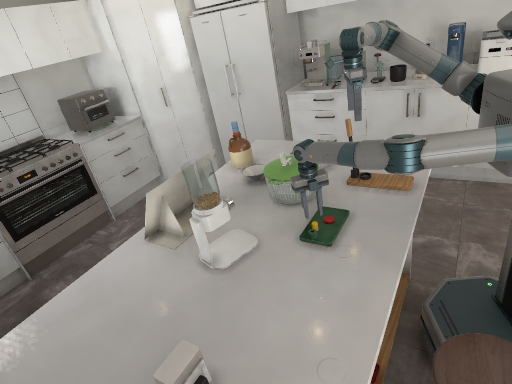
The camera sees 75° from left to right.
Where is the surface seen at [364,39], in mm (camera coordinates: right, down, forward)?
(374, -526, 1152)

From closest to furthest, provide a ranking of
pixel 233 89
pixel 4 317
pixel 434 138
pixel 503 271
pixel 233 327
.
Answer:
pixel 434 138, pixel 233 327, pixel 503 271, pixel 4 317, pixel 233 89

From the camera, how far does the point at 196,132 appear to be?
394.1 centimetres

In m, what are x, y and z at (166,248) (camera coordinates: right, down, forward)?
(-0.375, 0.237, 1.399)

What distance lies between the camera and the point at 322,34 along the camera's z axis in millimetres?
3547

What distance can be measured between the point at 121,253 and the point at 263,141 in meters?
1.226

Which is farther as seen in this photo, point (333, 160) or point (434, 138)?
point (333, 160)

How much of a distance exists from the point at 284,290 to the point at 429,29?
3.067 metres

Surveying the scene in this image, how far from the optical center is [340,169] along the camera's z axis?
172.7cm

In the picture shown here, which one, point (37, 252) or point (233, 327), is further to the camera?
point (37, 252)

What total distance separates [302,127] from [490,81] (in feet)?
8.092

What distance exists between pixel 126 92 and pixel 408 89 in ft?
9.253

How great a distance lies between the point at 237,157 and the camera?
6.326 feet

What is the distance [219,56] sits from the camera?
3492 mm

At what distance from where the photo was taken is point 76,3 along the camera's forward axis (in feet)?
10.424

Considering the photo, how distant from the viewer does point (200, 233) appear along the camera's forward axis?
3.831 feet

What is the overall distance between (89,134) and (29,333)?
2.656m

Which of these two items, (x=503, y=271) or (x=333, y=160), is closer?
(x=333, y=160)

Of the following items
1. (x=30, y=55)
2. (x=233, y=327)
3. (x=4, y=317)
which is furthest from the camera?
(x=30, y=55)

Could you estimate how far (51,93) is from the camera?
3.469 metres

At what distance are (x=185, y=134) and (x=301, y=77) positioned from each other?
4.868ft

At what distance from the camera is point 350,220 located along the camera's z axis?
133.4 cm

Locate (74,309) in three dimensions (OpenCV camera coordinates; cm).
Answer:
(-64.1, 41.5, 117.9)
